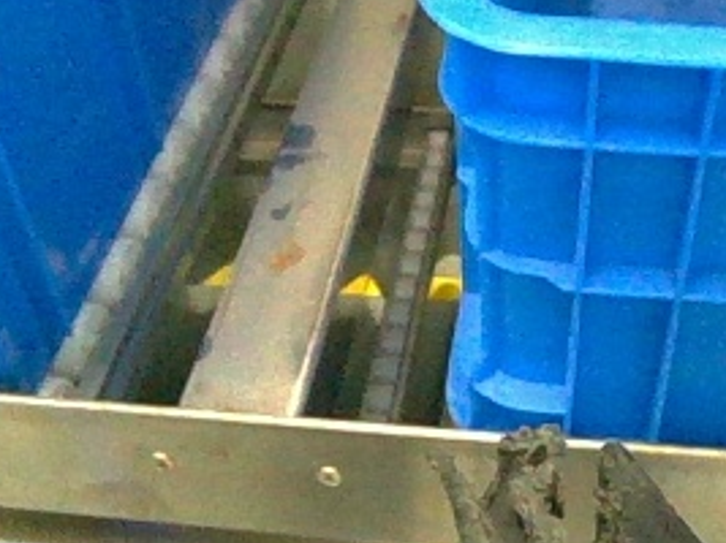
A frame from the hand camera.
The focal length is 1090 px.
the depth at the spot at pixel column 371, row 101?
48.0 centimetres
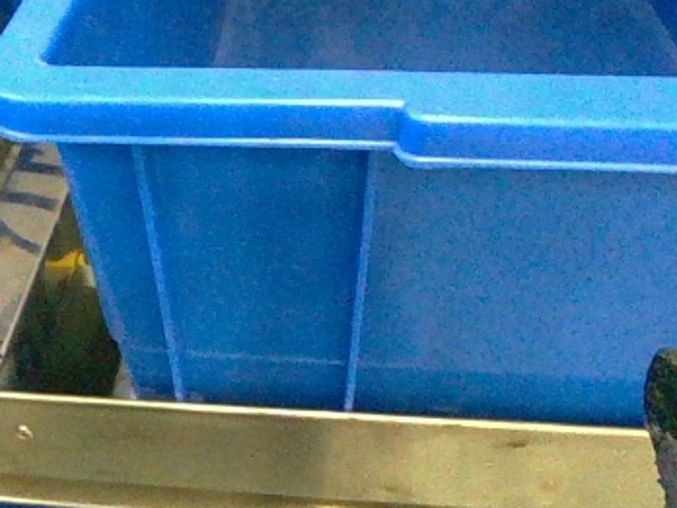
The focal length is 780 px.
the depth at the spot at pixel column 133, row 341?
29.0 centimetres
